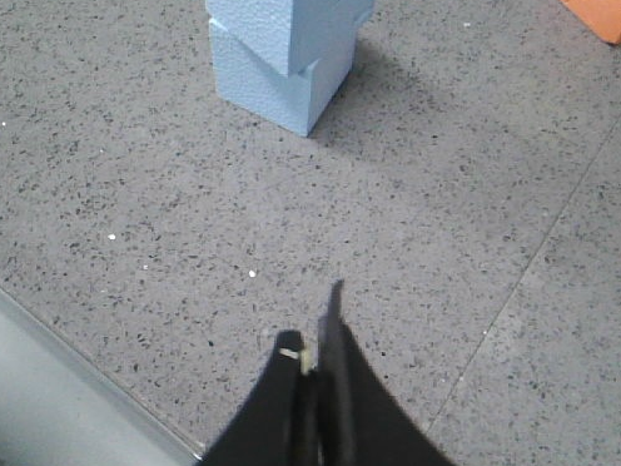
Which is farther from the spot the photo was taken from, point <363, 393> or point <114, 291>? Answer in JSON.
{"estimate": "point <114, 291>"}
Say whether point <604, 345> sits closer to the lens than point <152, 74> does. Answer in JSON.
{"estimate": true}
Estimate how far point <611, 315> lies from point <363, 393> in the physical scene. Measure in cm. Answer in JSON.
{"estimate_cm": 26.7}
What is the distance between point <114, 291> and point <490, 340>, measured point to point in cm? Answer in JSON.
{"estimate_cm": 18.3}
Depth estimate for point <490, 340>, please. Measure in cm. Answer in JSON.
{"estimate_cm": 30.3}
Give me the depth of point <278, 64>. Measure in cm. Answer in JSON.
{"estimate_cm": 28.7}
